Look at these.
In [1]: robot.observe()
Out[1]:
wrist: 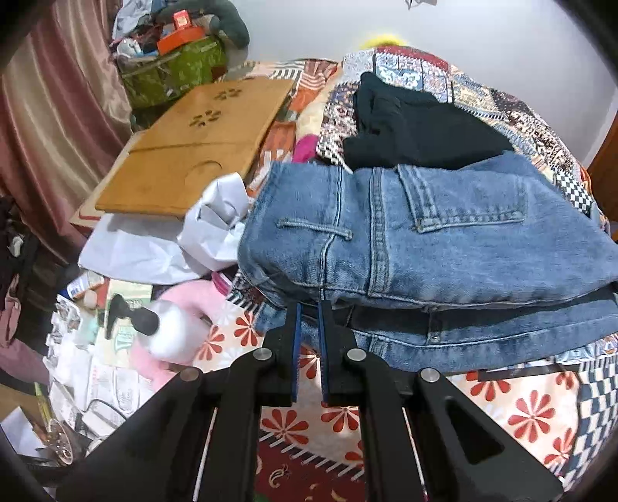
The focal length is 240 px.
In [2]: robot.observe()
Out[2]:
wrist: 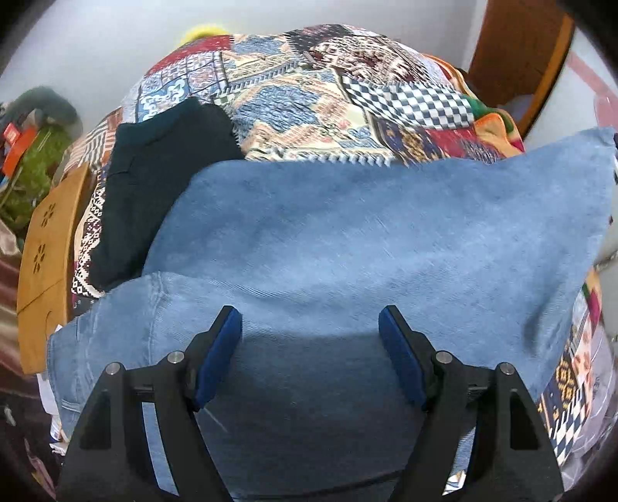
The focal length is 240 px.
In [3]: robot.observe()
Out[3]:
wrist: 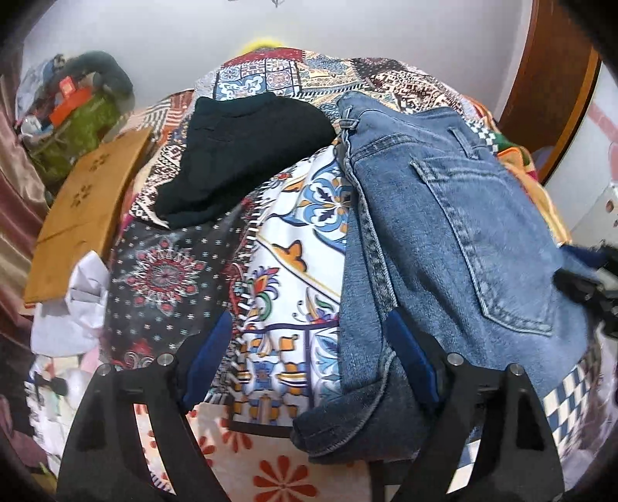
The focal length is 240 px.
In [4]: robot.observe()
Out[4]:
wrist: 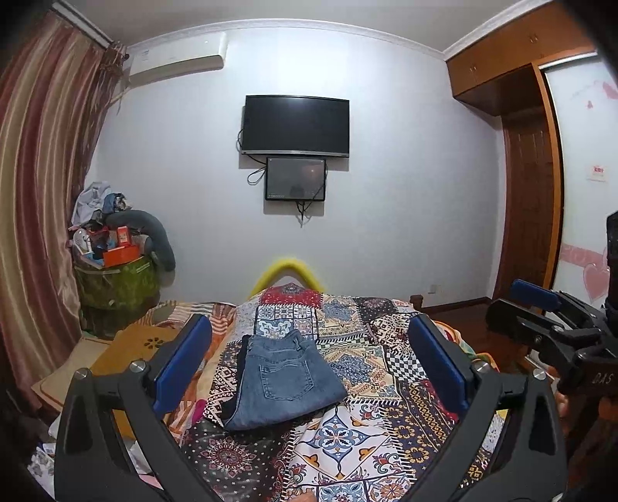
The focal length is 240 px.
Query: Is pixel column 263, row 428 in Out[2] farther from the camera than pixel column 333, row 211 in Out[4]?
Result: no
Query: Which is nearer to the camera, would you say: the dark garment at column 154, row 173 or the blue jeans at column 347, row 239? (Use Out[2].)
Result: the blue jeans
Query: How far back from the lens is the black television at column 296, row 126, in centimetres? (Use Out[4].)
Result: 140.8 cm
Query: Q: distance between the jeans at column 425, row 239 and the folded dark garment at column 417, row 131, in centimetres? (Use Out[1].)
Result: 23.2 cm
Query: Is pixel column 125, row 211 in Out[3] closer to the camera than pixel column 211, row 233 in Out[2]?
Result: no
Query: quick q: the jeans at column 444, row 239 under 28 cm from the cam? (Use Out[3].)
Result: yes
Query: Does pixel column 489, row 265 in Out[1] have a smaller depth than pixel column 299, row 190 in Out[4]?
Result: yes
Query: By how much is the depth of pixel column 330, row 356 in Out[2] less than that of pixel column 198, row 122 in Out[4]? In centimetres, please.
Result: 125.5 cm
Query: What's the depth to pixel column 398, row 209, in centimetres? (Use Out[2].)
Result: 16.0 cm
